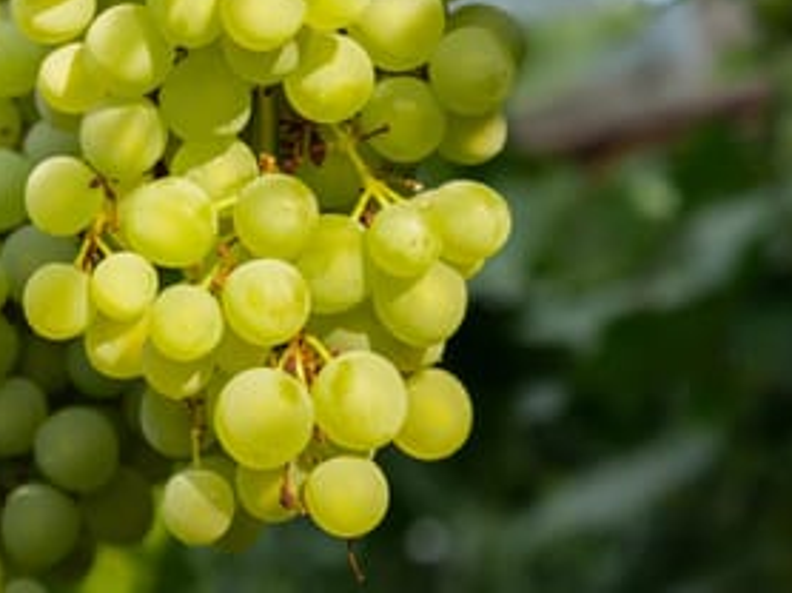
How much is the distance from the green grape at (263, 417) to the spot at pixel (243, 357)? No need to be exact.
=> 2 cm or so.
Quick one: depth of the green grape at (263, 417)? No need to be exact.
=> Roughly 42 cm.
Tell me the distance from the viewpoint to the spot at pixel (215, 84). No need to be exact.
=> Maybe 44 cm.
